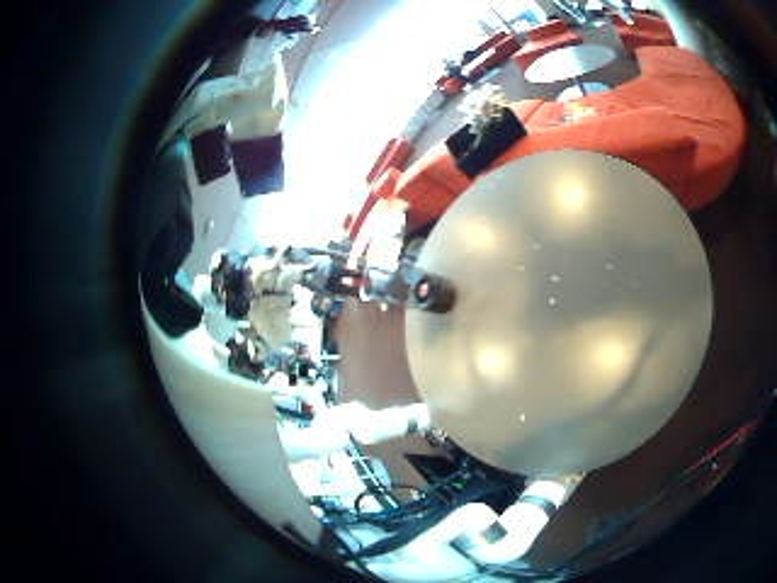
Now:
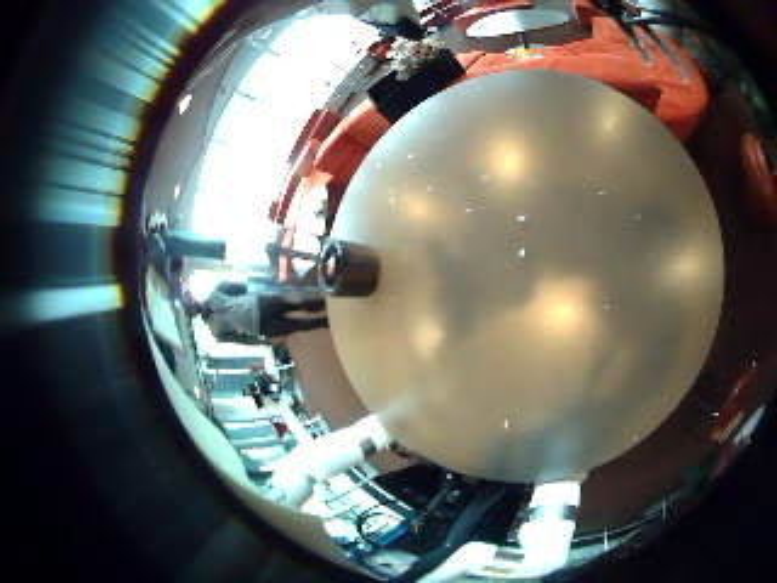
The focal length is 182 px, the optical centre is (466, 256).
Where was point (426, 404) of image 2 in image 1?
[468, 397]
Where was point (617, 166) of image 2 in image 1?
[627, 247]
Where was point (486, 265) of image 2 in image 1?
[529, 307]
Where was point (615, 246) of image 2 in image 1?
[614, 306]
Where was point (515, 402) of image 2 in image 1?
[532, 402]
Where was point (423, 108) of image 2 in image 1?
[495, 177]
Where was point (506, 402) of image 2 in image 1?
[525, 401]
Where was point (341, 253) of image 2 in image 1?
[433, 282]
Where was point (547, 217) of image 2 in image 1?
[572, 281]
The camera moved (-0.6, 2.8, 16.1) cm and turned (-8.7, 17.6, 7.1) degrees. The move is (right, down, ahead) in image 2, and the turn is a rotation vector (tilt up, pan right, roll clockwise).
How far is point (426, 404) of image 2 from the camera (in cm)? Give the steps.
Match in image 1: (468, 397)
Lens distortion: too large to triangulate
Depth by eye: about 27.9 cm
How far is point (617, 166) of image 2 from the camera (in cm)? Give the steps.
Match in image 1: (627, 247)
Lens distortion: too large to triangulate
Depth by eye: about 19.4 cm
